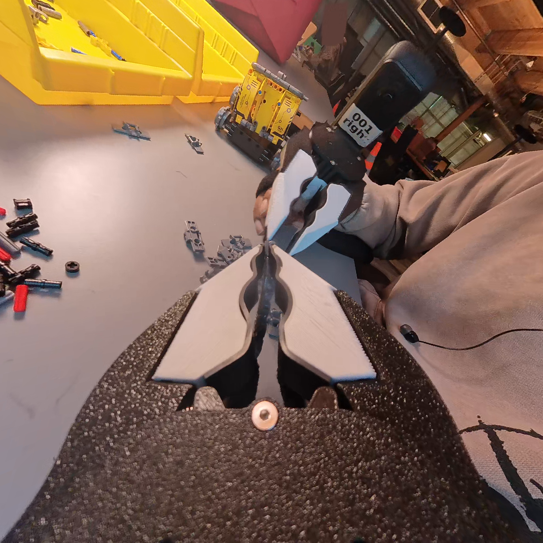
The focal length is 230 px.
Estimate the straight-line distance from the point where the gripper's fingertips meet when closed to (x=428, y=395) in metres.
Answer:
0.112

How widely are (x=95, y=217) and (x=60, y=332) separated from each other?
9.7 cm

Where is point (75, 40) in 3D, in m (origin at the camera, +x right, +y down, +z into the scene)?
(-0.259, -0.305, 0.301)

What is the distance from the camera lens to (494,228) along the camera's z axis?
0.853 ft

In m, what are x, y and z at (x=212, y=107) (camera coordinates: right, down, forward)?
(-0.113, -0.313, 0.435)

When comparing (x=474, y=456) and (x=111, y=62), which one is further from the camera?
(x=111, y=62)

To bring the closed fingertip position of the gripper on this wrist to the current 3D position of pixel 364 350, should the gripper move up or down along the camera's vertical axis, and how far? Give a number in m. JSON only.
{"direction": "down", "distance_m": 0.039}

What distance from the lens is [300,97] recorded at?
1.134ft

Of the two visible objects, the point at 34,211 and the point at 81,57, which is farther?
the point at 81,57

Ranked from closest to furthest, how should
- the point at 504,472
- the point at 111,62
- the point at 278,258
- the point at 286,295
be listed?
the point at 286,295 < the point at 278,258 < the point at 504,472 < the point at 111,62

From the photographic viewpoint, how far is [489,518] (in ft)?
0.136

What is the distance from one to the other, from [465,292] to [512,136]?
709.0 centimetres

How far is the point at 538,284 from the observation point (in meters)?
0.203

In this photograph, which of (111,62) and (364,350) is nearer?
(364,350)

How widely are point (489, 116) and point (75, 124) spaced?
751.7 cm

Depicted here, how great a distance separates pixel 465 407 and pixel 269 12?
1.081 meters

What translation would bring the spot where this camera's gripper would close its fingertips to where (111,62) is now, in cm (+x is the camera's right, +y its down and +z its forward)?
(-16.0, -19.5, 7.6)

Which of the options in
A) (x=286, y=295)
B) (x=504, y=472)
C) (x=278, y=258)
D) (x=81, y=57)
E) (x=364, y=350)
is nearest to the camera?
(x=364, y=350)

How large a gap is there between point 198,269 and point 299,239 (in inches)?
3.83

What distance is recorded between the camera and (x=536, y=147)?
13.485 ft

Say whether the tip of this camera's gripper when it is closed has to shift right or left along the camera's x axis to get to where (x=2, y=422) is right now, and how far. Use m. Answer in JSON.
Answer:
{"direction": "left", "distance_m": 0.124}

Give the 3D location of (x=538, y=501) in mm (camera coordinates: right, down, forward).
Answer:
(170, 147, 145)

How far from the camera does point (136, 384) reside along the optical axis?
62 mm

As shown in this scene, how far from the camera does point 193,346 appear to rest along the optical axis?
0.073 metres

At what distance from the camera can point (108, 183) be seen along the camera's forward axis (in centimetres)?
21.0

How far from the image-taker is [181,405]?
0.058 m

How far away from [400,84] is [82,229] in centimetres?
27.0
